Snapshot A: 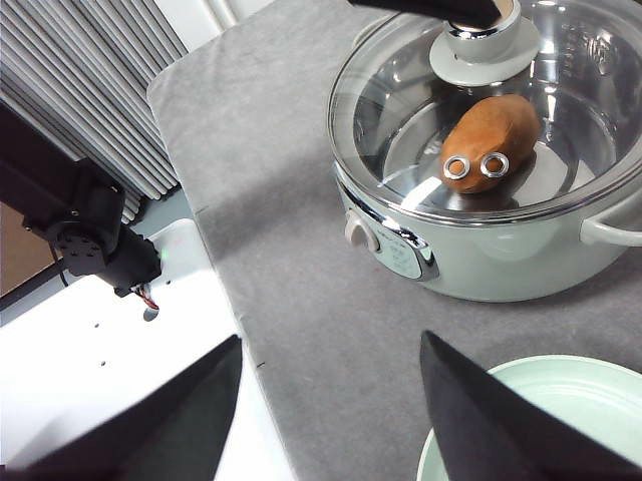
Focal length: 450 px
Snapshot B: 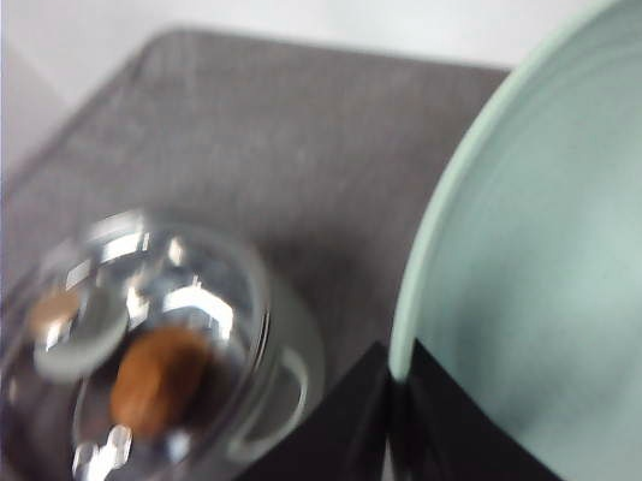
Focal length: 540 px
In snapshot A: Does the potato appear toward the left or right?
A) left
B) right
B
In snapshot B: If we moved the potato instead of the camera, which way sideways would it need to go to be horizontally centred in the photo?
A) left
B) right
B
